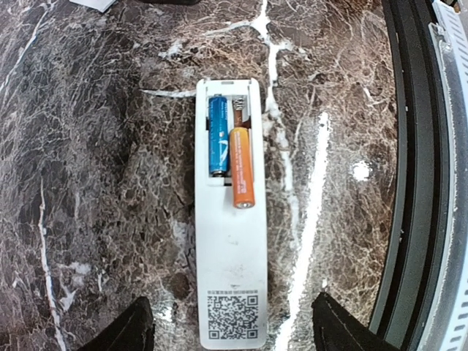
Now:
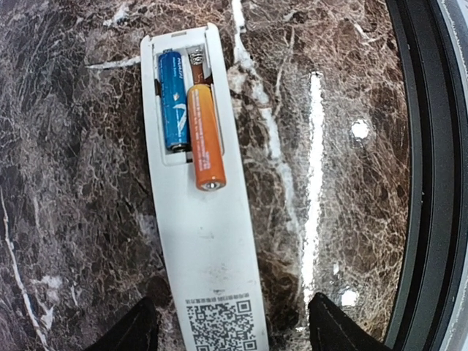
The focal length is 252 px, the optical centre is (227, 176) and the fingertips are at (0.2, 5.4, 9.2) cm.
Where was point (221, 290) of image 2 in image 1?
[237, 285]
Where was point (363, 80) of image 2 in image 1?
[364, 136]
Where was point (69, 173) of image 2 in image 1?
[116, 178]
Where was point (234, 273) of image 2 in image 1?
[249, 273]
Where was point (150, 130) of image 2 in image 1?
[198, 156]
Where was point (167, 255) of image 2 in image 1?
[200, 253]
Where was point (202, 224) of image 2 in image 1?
[230, 233]
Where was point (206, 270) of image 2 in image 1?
[228, 268]
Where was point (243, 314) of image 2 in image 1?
[251, 306]
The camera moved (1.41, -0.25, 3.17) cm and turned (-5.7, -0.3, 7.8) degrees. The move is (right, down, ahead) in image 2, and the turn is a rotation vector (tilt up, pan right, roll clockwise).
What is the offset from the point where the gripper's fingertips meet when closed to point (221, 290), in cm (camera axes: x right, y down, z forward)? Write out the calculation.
Same point in image 1: (237, 285)
Lens distortion: small
Without the rotation = (237, 285) rotated by (5.7, 0.3, -7.8) degrees = (250, 254)
Shift in y = 254 - 290 = -36 px
Pixels from centre = 254 - 176 = 78 px
Depth = (focal length * move down - pixels from centre * move ahead) / shift = (252 * (-0.25) - 78 * 3.17) / (-36) = (-63 - 247.26) / (-36) = -310.26 / (-36) = 8.6 cm
Right of the camera: about -0.2 cm
Down from the camera: about 4.2 cm
Offset = (right, down, depth) - fingertips = (-0.2, 4.2, 8.6) - (0.2, 5.4, 9.2) = (-0.4, -1.2, -0.6) cm
Between the fingers? maybe
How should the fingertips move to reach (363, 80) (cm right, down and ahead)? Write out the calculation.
Same point in image 1: (364, 136)
Lens distortion: too large to triangulate
Estimated depth: about 11.3 cm
Right of the camera: about 7.2 cm
Down from the camera: about -5.1 cm
Offset = (right, down, depth) - fingertips = (7.2, -5.1, 11.3) - (0.2, 5.4, 9.2) = (7.0, -10.5, 2.1) cm
Between the fingers? no
